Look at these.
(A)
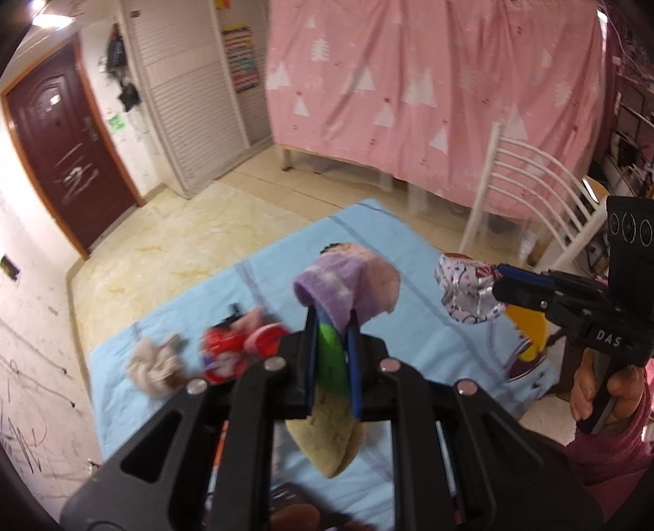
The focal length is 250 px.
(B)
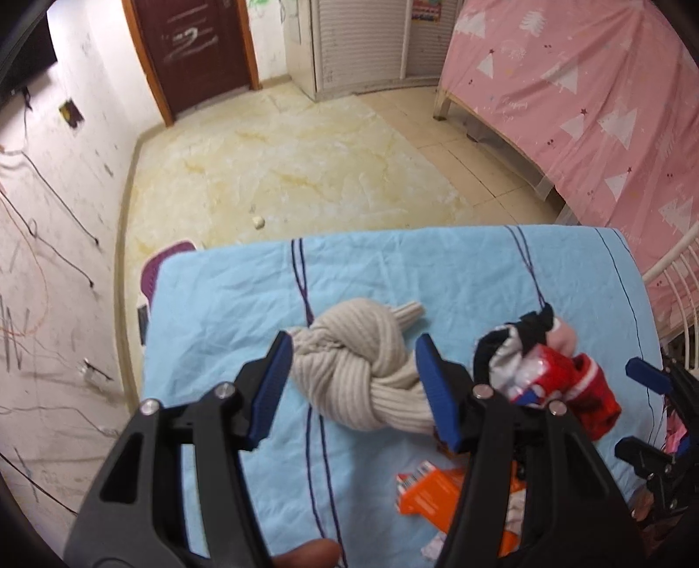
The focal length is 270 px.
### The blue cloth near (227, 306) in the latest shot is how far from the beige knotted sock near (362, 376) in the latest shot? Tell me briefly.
0.12 m

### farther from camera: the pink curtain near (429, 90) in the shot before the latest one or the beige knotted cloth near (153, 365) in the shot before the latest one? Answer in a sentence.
The pink curtain, it's more distant.

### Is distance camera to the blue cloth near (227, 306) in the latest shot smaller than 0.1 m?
nope

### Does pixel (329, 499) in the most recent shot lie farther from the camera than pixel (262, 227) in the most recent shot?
nope

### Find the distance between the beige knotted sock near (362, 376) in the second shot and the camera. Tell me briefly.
Around 0.13 m.

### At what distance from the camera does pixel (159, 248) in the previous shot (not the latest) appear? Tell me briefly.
Maybe 1.53 m.

